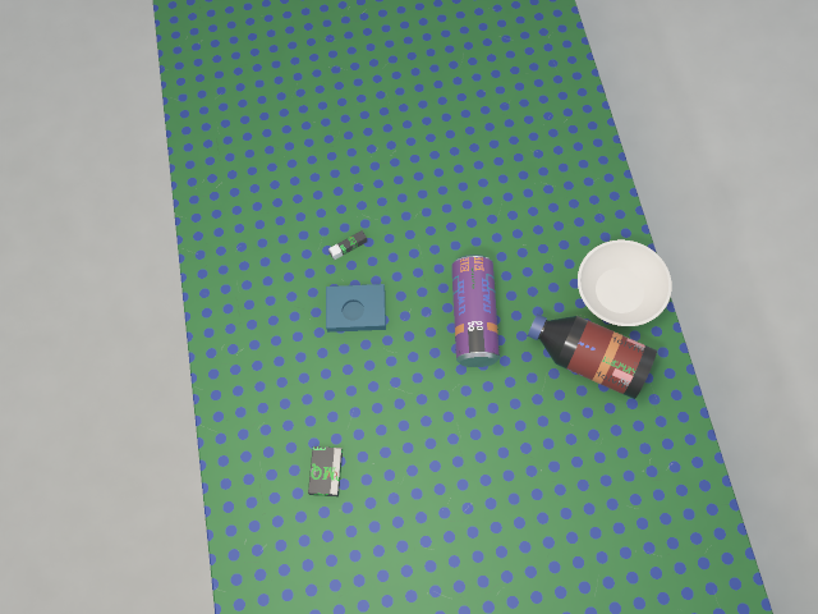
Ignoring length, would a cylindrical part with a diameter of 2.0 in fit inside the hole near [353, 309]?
No
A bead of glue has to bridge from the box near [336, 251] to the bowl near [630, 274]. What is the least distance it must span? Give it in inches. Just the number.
10.9
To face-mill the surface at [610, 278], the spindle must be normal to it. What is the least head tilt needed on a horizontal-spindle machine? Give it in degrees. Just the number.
89
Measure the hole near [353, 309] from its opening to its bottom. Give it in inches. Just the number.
0.3
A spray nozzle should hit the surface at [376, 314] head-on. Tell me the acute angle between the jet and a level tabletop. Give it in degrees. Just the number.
90
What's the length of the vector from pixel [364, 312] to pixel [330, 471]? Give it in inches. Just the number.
8.0
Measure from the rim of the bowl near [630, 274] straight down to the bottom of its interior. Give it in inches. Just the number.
1.1
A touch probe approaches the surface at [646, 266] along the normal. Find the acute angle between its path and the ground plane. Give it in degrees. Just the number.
43
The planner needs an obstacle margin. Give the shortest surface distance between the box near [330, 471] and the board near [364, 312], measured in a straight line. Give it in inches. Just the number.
5.9
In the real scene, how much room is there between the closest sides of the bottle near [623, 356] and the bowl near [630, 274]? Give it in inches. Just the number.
0.4
